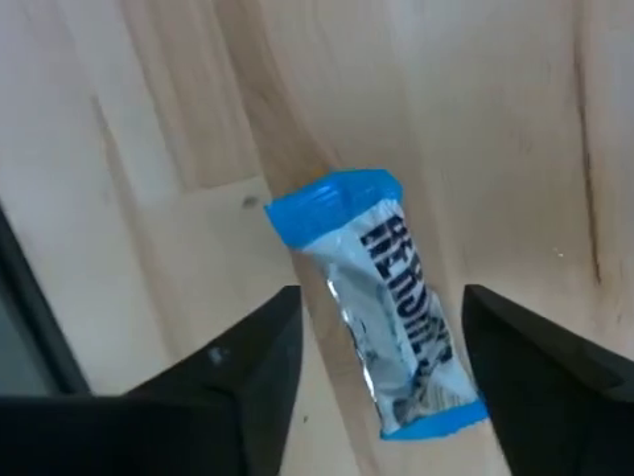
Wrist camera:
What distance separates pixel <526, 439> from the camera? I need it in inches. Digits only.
2.9

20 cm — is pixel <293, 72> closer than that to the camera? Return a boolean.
True

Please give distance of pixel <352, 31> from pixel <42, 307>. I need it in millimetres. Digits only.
153

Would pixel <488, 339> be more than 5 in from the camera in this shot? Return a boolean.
False

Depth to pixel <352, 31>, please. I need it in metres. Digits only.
0.110

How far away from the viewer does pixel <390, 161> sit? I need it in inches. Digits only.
4.6

